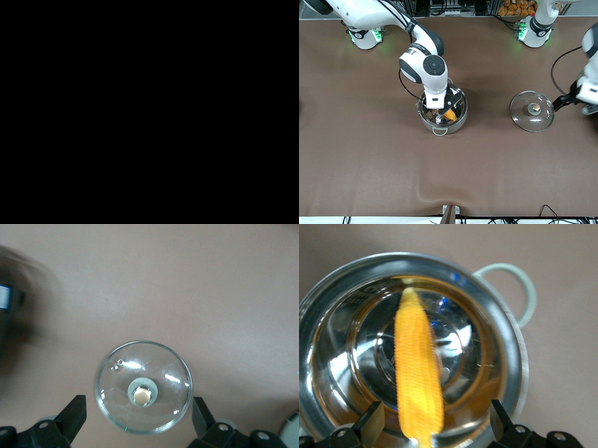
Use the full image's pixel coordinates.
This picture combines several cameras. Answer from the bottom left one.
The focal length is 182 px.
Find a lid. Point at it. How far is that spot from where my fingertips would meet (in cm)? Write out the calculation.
Where the fingertips would meet: pixel (139, 406), depth ≈ 16.4 cm
Lid: pixel (166, 364), depth ≈ 45.3 cm
Forward = object depth − fingertip depth = 45.3 − 16.4 = 28.9 cm
Right of the fingertips ≈ 4.9 cm
Down from the fingertips ≈ 0.3 cm
Distance = √(forward² + right² + down²) = √(28.9² + 4.9² + 0.3²) = 29.3 cm
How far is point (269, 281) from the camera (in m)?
0.45
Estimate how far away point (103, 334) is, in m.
0.45
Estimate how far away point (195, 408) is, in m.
0.15
